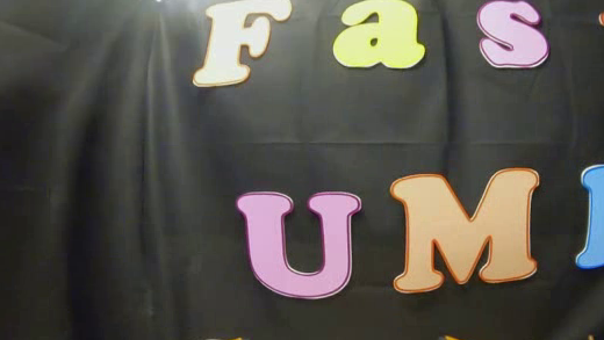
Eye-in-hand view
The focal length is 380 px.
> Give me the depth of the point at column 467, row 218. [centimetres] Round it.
75 cm.
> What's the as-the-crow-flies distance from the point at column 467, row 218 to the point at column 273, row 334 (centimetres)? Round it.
57 cm.
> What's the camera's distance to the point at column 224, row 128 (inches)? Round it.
36 in.
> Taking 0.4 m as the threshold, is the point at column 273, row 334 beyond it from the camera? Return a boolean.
True
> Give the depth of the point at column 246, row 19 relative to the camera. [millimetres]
924 mm.
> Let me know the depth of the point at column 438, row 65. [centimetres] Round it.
78 cm.
